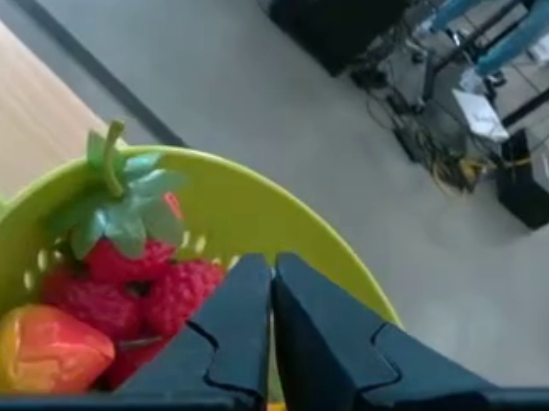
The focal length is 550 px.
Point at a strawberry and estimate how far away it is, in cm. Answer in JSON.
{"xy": [188, 283], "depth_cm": 16.8}
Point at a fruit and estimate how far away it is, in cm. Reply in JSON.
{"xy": [49, 354], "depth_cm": 13.5}
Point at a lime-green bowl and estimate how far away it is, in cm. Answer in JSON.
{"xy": [244, 215], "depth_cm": 19.9}
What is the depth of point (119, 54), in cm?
190.1
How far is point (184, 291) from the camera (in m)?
0.166
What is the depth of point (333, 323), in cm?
7.5
